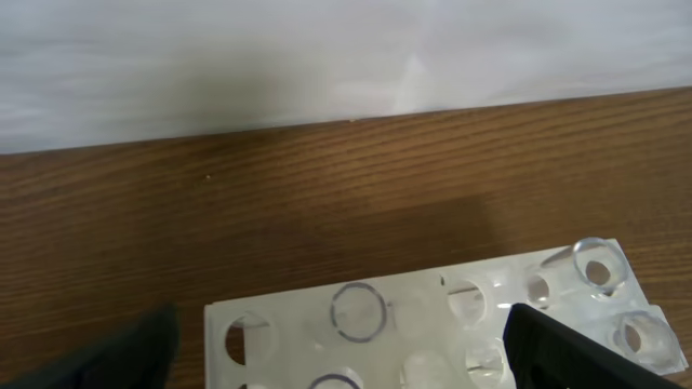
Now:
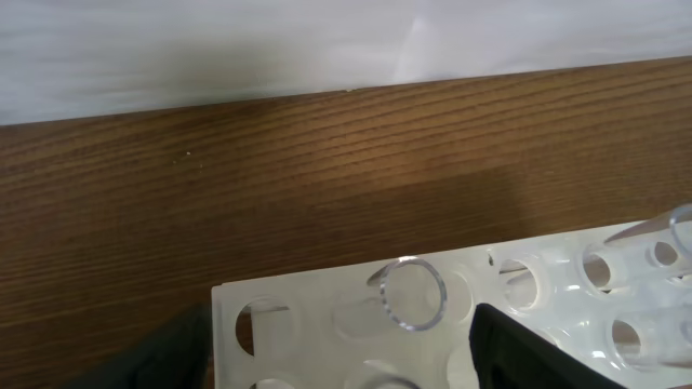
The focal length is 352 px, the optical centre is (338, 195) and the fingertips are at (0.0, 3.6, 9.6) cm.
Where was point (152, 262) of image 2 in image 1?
[175, 275]
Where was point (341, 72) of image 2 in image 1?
[343, 105]
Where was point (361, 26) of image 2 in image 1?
[362, 66]
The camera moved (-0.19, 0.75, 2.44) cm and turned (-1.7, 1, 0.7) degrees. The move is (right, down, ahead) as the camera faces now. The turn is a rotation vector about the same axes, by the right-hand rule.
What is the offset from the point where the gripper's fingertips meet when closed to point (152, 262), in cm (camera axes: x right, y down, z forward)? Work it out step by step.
Same point in image 1: (175, 275)
Lens distortion: small
Without the rotation = (175, 275) rotated by (1.7, -1, -0.7) degrees = (169, 267)
Parallax in x = 169 - 152 = 17 px
Pixels from centre = 169 - 338 = -169 px
Depth = (focal length × move right - pixels from centre × move ahead) / parallax = (352 × (-0.19) - (-169) × 2.44) / 17 = (-66.88 - (-412.36)) / 17 = 345.48 / 17 = 20.3 cm
Right of the camera = (x - centre x) × depth / focal length = (152 - 338) × 20.3 / 352 = -10.7 cm
Down from the camera = (y - centre y) × depth / focal length = (262 - 195) × 20.3 / 352 = 3.9 cm
From the fingertips = (right, down, depth) - fingertips = (-10.7, 3.9, 20.3) - (0.0, 3.6, 9.6) = (-10.7, 0.3, 10.7) cm
Between the fingers? no
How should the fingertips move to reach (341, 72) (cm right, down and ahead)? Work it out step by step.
Same point in image 1: (343, 105)
Lens distortion: small
Without the rotation = (343, 105) rotated by (1.7, -1, -0.7) degrees = (336, 94)
Parallax in y = 94 - 72 = 22 px
Pixels from centre = 94 - 195 = -101 px
Depth = (focal length × move down - pixels from centre × move ahead) / parallax = (352 × 0.75 - (-101) × 2.44) / 22 = (264 - (-246.44)) / 22 = 510.44 / 22 = 23.2 cm
Right of the camera = (x - centre x) × depth / focal length = (341 - 338) × 23.2 / 352 = 0.2 cm
Down from the camera = (y - centre y) × depth / focal length = (72 - 195) × 23.2 / 352 = -8.1 cm
From the fingertips = (right, down, depth) - fingertips = (0.2, -8.1, 23.2) - (0.0, 3.6, 9.6) = (0.2, -11.7, 13.6) cm
Between the fingers? no
